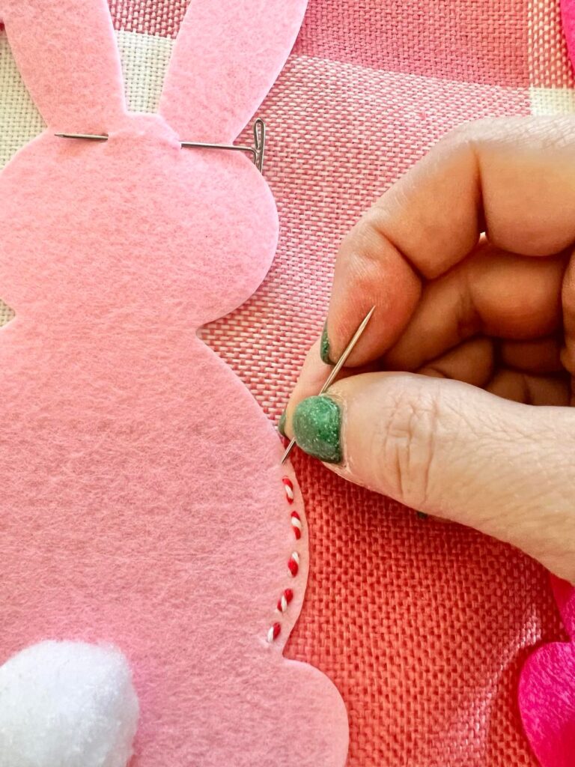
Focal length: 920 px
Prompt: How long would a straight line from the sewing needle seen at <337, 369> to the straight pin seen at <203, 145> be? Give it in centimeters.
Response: 5.4 centimeters

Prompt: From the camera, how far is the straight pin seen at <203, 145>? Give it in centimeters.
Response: 17.2 centimeters

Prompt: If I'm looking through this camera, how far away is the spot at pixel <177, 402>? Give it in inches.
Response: 6.2 inches

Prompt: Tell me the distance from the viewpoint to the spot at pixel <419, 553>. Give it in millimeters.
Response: 154 millimeters

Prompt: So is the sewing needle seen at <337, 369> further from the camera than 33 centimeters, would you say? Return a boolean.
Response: False

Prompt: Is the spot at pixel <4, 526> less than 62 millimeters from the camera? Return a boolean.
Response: False

